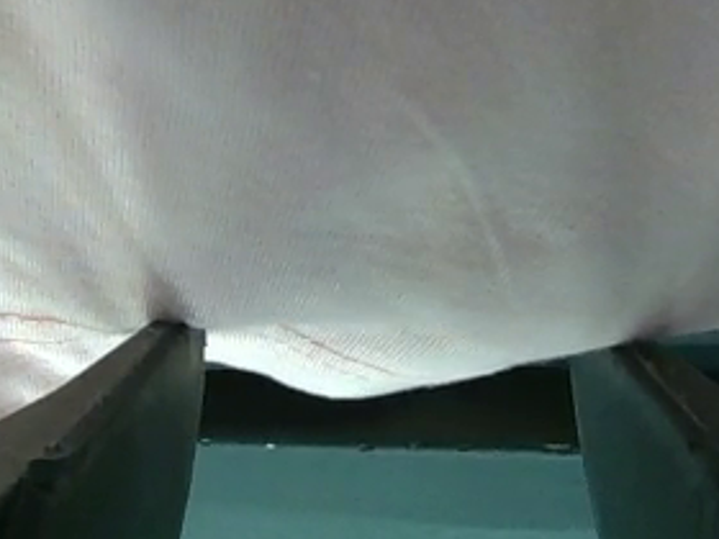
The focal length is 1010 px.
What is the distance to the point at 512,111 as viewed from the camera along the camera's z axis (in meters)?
0.09

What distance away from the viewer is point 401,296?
0.12 m

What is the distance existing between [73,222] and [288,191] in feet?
0.10

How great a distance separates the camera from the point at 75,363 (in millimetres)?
145

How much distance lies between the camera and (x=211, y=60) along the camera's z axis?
92 millimetres

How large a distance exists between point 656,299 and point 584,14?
0.151 ft

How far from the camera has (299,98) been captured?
94 mm

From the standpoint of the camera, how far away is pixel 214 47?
0.295 feet

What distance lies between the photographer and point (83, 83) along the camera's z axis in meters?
0.10

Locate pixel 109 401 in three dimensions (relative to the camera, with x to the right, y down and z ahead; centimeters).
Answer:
(-2.6, 1.4, 10.8)

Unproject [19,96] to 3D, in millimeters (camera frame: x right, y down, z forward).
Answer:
(-35, -18, 102)

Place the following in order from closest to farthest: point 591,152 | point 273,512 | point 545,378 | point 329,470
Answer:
point 591,152 < point 545,378 < point 329,470 < point 273,512

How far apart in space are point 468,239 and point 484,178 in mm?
11

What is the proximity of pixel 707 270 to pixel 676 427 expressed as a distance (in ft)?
0.07

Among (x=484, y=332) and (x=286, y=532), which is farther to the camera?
(x=286, y=532)

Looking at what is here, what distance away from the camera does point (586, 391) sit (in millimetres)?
139

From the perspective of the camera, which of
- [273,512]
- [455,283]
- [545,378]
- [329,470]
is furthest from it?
[273,512]

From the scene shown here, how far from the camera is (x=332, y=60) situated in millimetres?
89

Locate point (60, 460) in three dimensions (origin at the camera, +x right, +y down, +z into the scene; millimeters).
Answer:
(-27, 17, 92)

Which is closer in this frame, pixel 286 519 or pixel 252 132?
pixel 252 132

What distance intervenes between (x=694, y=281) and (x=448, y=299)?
0.093 ft

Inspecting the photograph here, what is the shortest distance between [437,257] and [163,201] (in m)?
0.03

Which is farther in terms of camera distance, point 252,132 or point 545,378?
point 545,378
